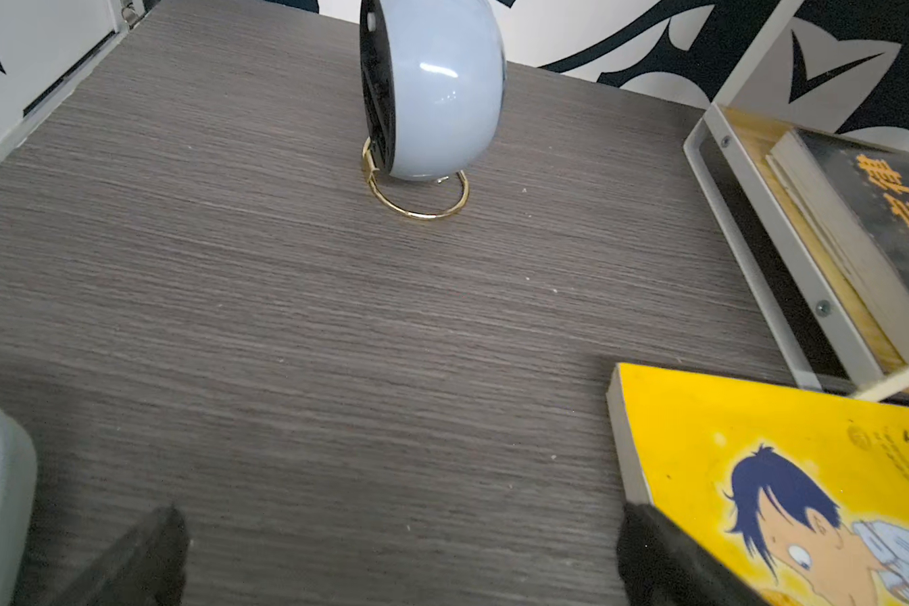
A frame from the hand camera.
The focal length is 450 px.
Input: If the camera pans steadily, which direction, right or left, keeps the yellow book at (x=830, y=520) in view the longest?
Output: Right.
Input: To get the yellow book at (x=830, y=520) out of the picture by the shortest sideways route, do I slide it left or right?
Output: Right.
